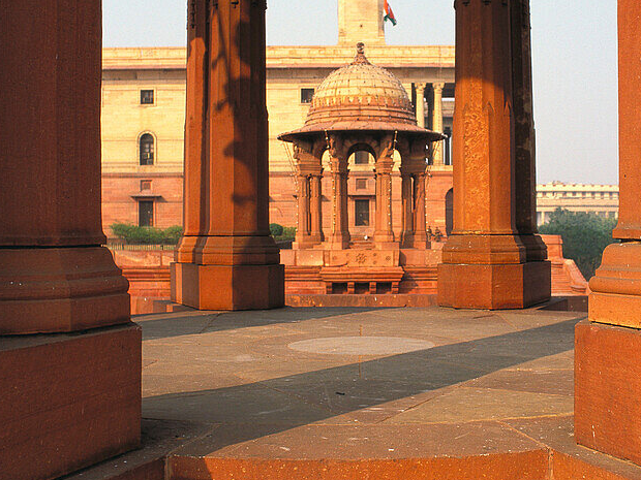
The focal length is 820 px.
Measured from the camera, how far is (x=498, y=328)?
331 inches

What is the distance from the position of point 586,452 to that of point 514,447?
32 cm

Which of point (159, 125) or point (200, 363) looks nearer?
point (200, 363)

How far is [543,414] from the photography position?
433 cm

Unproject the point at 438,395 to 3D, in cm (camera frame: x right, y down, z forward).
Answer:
(72, 95, 495)

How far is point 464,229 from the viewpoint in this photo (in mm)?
10397

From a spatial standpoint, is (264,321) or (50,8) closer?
(50,8)

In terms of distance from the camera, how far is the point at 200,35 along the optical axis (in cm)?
1119

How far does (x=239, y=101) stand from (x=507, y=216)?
3.72 meters

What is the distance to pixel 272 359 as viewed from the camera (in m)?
6.60

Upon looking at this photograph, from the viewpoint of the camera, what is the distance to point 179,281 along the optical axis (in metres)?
11.5

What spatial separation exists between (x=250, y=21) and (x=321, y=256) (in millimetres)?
14400

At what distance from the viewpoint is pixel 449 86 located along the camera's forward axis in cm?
6216

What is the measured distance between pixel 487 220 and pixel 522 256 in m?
0.66

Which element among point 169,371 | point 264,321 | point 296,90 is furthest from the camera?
point 296,90

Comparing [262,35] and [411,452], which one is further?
[262,35]

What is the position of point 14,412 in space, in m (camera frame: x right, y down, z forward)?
(-1.16, 0.66, 3.24)

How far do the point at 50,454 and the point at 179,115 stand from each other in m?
60.0

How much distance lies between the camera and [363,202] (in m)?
57.2

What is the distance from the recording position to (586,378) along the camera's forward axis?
146 inches

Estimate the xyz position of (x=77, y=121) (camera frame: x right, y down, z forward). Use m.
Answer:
(-1.13, -0.55, 3.89)

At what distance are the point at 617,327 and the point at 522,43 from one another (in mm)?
8353

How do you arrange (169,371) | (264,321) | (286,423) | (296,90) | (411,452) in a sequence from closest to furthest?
(411,452)
(286,423)
(169,371)
(264,321)
(296,90)
